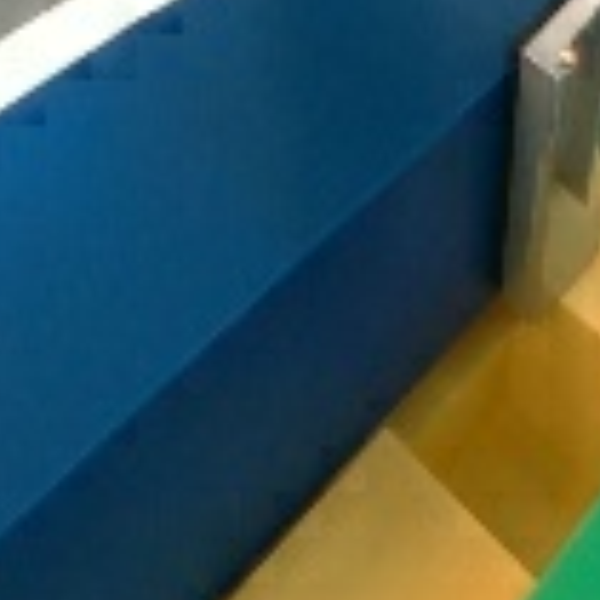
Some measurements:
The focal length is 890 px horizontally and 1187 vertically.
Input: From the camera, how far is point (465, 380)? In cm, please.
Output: About 14.2cm.
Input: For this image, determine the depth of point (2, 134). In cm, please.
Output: About 11.5cm.
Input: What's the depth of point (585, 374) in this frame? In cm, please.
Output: About 14.0cm.
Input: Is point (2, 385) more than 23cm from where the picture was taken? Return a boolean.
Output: False
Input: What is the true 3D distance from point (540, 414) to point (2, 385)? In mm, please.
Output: About 93mm.
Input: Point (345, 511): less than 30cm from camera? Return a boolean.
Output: True
